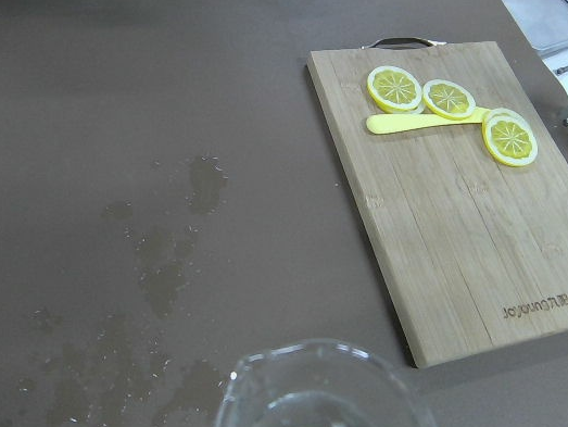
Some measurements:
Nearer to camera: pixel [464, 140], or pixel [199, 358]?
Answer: pixel [199, 358]
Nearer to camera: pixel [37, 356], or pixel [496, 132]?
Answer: pixel [37, 356]
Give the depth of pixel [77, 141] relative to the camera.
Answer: 17.3 inches
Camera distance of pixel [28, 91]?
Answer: 17.8 inches
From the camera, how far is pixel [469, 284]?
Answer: 17.1 inches
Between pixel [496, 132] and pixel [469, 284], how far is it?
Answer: 6.7 inches
